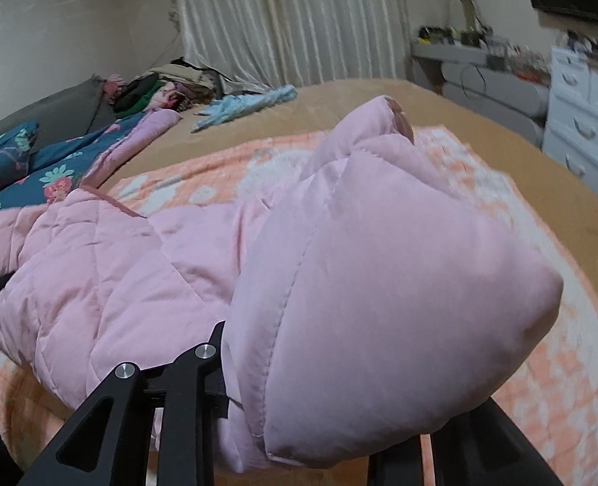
- 3D distance between the point at (158,30) and the point at (289,16): 1.44m
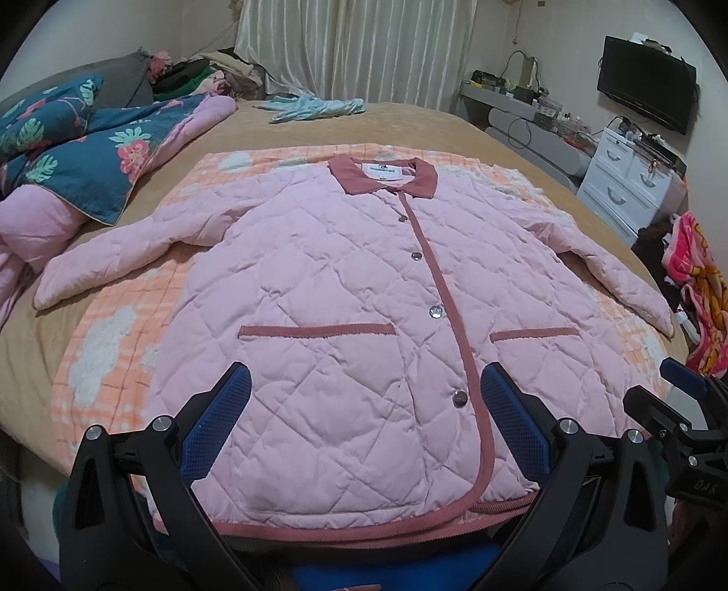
- 3D distance between the point at (380,377) and the point at (237,134): 1.00m
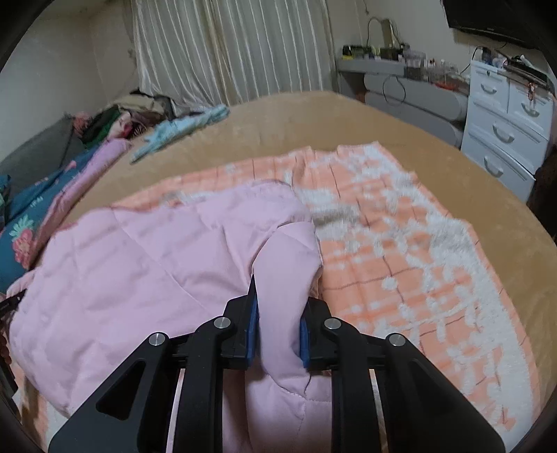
- 3D distance between the point at (367,205) and the point at (413,102): 1.38m
